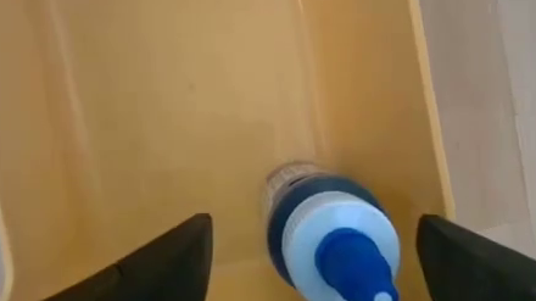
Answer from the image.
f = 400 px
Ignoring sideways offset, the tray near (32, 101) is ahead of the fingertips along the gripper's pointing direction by 5.6 centimetres.
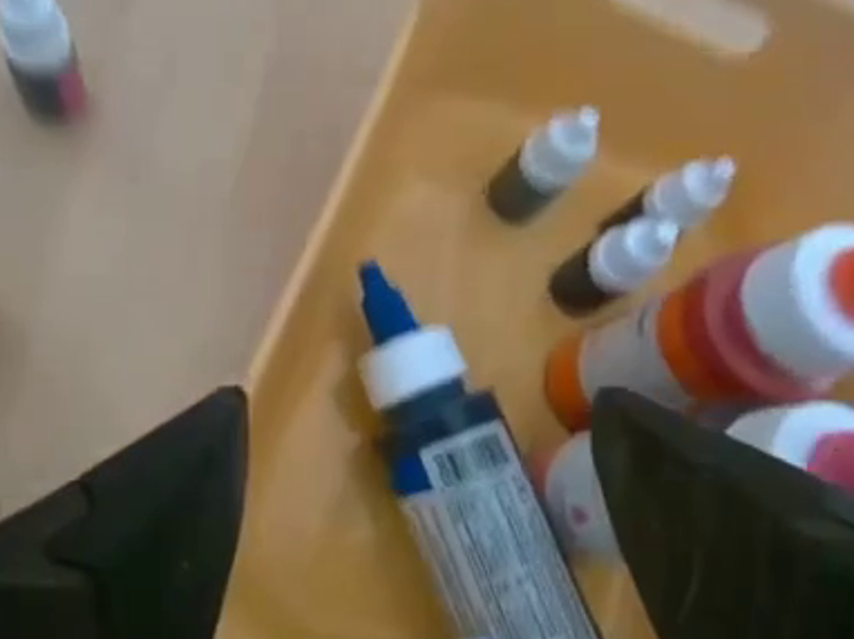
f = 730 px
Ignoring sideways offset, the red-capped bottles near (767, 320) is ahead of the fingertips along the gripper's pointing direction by 3.6 centimetres.
